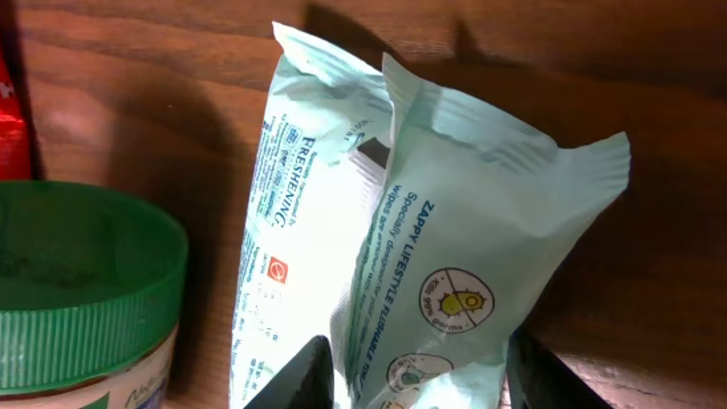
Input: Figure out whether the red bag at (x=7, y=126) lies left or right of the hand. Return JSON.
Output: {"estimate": "left"}
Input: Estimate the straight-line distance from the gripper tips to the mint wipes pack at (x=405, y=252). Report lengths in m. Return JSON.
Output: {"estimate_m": 0.033}
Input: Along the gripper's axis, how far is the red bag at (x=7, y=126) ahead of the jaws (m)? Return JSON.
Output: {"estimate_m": 0.085}
